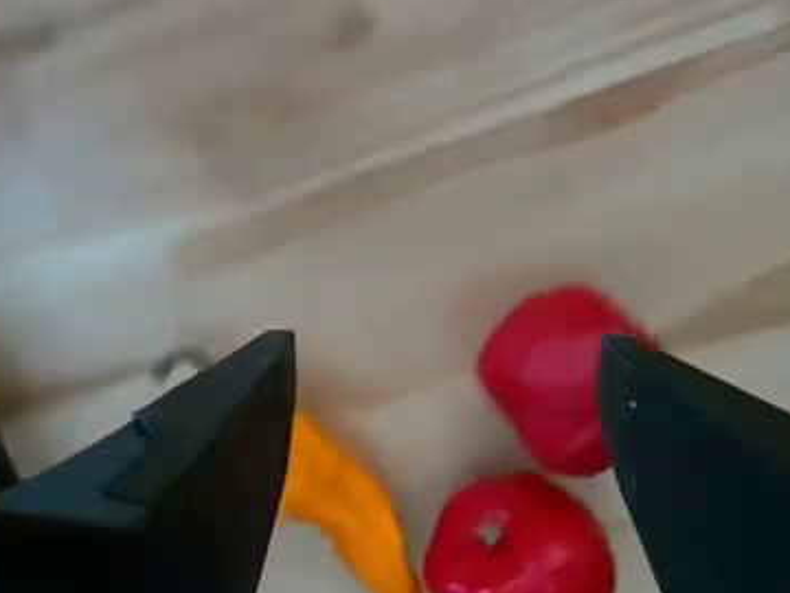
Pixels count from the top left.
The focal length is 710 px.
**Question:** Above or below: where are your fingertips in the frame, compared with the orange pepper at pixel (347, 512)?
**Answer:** above

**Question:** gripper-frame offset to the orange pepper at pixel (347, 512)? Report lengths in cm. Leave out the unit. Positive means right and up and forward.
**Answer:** [-2.8, -12.9, 11.7]

